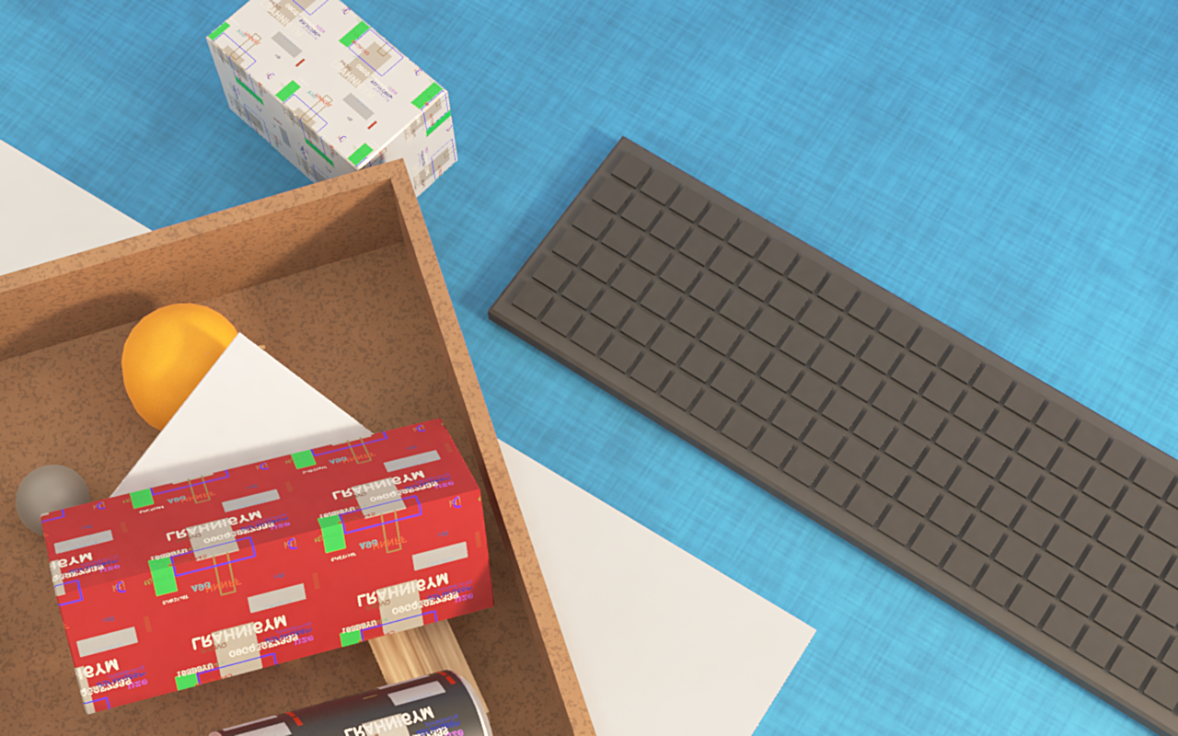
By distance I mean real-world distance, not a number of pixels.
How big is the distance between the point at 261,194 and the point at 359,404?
0.14 m

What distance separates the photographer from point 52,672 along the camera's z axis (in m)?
1.05

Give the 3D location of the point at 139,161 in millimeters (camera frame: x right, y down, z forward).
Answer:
(-253, -116, 1178)

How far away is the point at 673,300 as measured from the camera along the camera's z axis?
1.12 m

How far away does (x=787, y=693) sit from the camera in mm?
1051

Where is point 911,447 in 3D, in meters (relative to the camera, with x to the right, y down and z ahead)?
(0.167, 0.041, 1.084)

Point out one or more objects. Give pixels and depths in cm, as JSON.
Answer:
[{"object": "box", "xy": [331, 91], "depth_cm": 110.6}]

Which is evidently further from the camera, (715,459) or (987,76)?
(987,76)

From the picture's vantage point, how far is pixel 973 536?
106.4cm

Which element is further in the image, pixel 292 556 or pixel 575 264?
pixel 575 264

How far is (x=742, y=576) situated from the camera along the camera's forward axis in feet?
3.53

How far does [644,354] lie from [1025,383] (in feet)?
0.66

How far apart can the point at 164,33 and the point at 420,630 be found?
40.3cm

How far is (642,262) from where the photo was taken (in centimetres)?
112.9

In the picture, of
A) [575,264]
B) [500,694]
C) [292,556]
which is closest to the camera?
[292,556]

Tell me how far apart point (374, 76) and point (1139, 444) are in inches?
17.49

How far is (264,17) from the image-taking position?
112.6 cm

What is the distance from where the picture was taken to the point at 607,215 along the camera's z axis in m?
1.14
